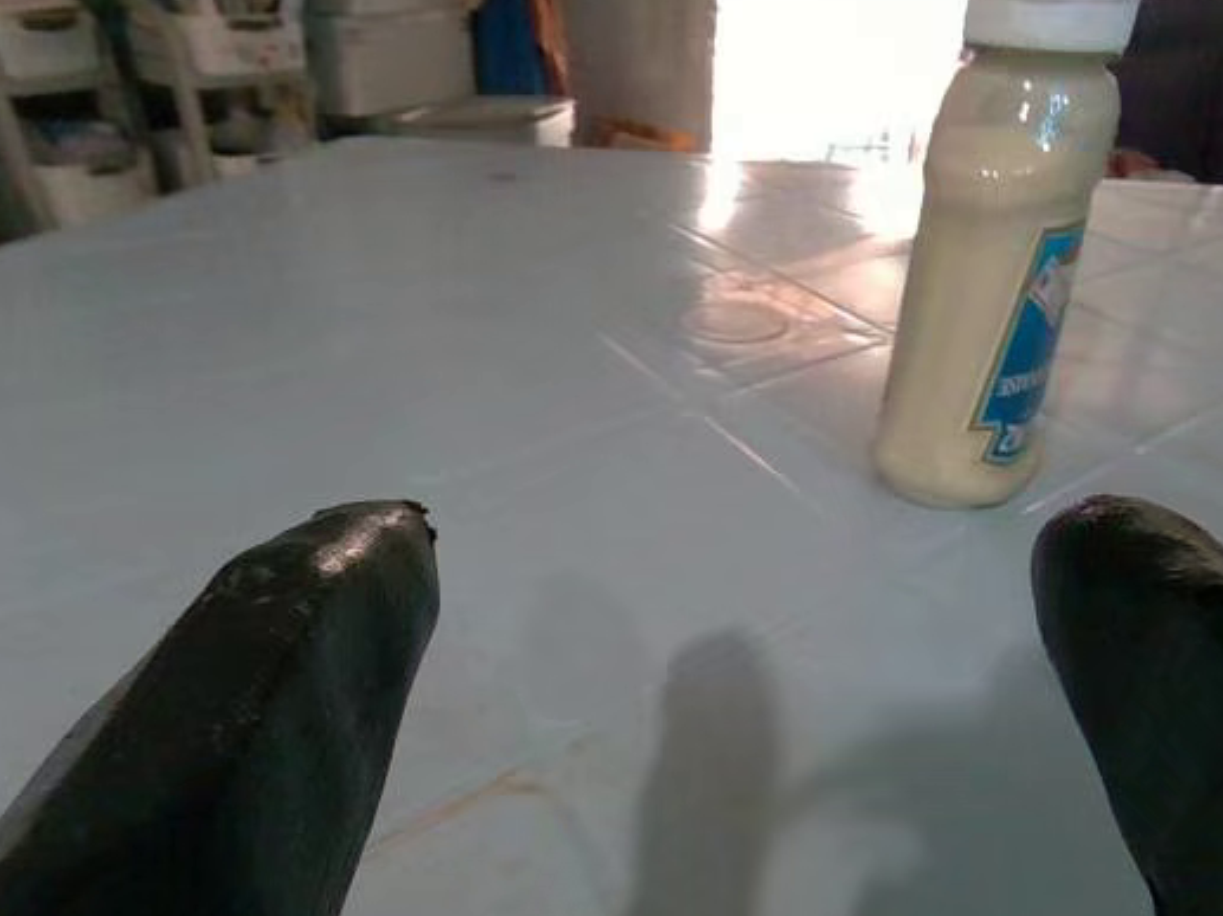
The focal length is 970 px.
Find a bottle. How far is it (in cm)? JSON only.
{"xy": [1027, 124], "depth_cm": 22.9}
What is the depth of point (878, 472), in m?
0.294
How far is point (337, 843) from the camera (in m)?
0.076
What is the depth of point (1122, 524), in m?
0.091
